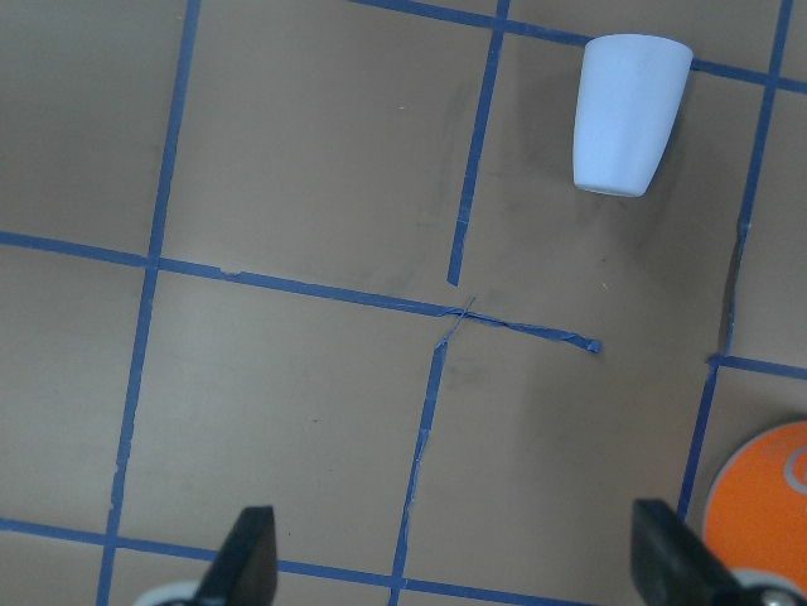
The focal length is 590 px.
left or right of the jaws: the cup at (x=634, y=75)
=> right
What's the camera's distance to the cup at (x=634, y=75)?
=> 0.423 m
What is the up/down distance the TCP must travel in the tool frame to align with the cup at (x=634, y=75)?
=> up 0.196 m
